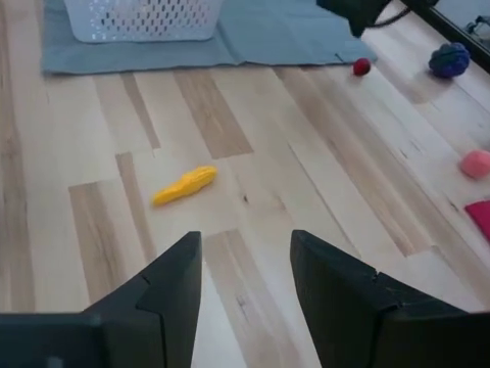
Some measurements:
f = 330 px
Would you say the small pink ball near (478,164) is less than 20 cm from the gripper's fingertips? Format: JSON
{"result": false}

